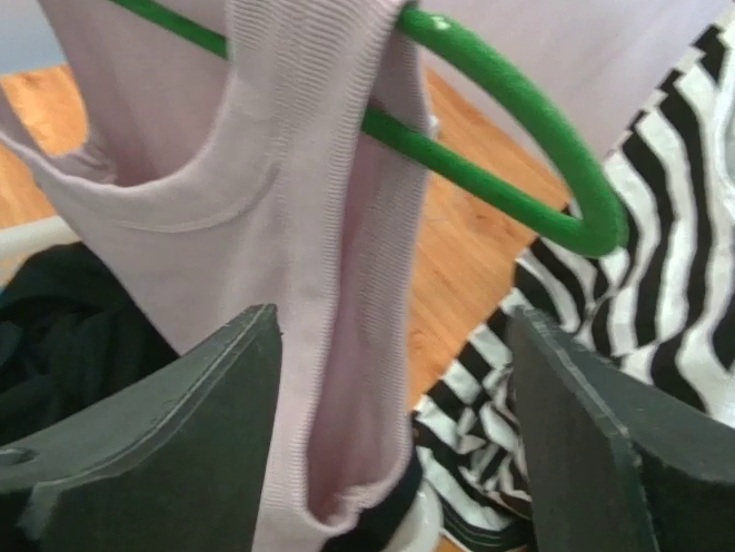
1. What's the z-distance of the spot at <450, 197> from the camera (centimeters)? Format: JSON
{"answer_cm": 83.2}
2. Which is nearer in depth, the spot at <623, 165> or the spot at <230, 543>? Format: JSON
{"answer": "spot at <230, 543>"}
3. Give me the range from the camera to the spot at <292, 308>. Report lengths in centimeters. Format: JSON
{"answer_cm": 23.1}
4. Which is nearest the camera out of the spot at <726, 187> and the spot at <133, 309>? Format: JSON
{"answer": "spot at <726, 187>"}
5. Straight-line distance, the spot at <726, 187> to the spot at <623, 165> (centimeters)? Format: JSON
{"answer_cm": 11.7}
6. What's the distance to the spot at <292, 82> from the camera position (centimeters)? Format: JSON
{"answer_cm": 18.2}
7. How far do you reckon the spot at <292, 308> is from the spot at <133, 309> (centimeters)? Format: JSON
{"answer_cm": 25.0}
